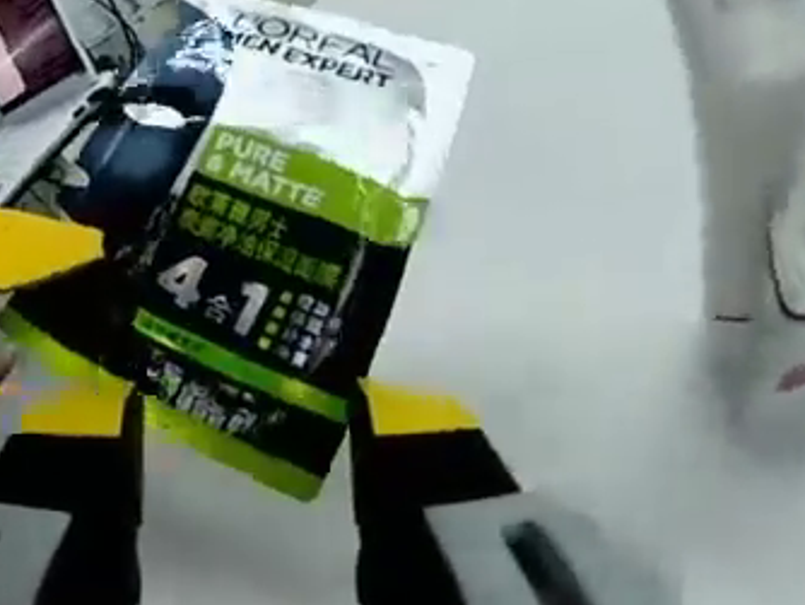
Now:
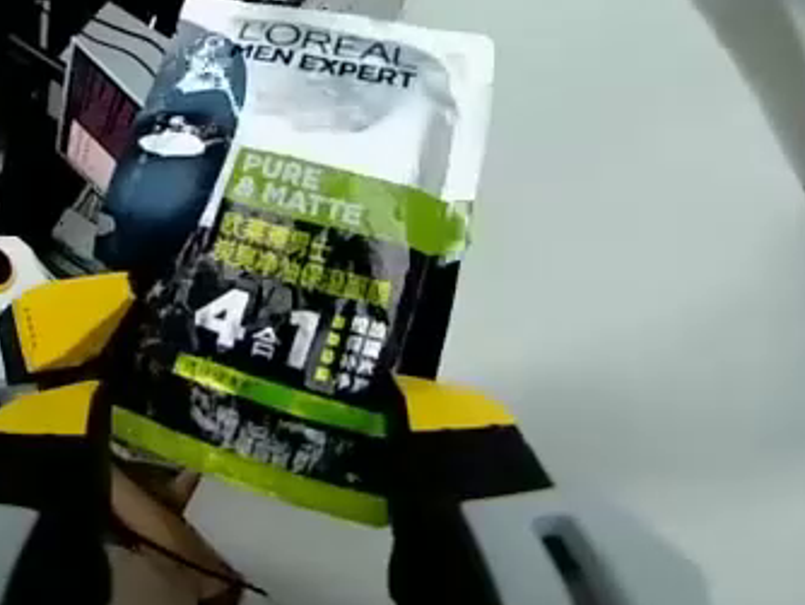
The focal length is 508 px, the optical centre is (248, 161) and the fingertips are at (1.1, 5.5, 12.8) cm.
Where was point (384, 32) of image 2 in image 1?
[368, 35]
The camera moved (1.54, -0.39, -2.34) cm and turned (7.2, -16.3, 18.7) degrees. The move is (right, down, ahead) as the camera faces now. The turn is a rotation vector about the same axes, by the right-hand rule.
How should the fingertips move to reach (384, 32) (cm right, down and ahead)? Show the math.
In image 1: (368, 35)
Lens distortion: small
With the camera's turn undone = (368, 35) rotated by (-7.2, 16.3, -18.7) degrees = (485, 33)
Shift in x = 485 - 384 = 101 px
Pixels from centre = 485 - 248 = 237 px
Depth = (focal length * move right - pixels from centre * move ahead) / shift = (508 * 1.54 - 237 * (-2.34)) / 101 = (782.32 - (-554.58)) / 101 = 1336.9 / 101 = 13.2 cm
Right of the camera ~ 3.7 cm
Down from the camera ~ -3.6 cm
From the fingertips = (right, down, depth) - fingertips = (3.7, -3.6, 13.2) - (1.1, 5.5, 12.8) = (2.6, -9.1, 0.4) cm
Between the fingers? no
